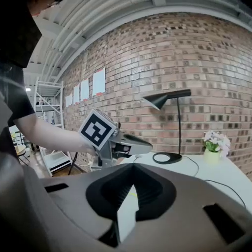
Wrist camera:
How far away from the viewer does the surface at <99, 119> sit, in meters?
0.144 meters.
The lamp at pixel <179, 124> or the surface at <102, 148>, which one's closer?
The surface at <102, 148>.
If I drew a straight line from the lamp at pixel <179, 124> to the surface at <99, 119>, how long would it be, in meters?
0.461 meters.
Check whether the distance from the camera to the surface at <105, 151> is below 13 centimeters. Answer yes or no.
No.
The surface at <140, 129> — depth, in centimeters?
60.5 centimeters.
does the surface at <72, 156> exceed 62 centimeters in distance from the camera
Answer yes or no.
Yes.
